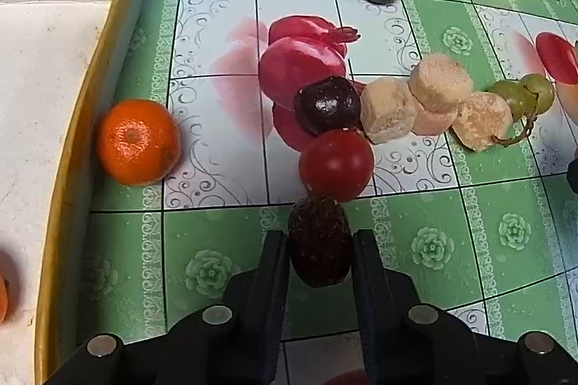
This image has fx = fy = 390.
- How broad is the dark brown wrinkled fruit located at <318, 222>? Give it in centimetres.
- 1.9 cm.
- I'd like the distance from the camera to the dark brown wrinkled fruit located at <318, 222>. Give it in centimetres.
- 11.4 cm.
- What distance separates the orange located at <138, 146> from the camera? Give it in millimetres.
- 136 mm.
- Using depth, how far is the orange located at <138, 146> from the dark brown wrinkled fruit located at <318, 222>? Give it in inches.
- 3.0 in.
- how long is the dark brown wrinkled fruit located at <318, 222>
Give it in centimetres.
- 2.9 cm.
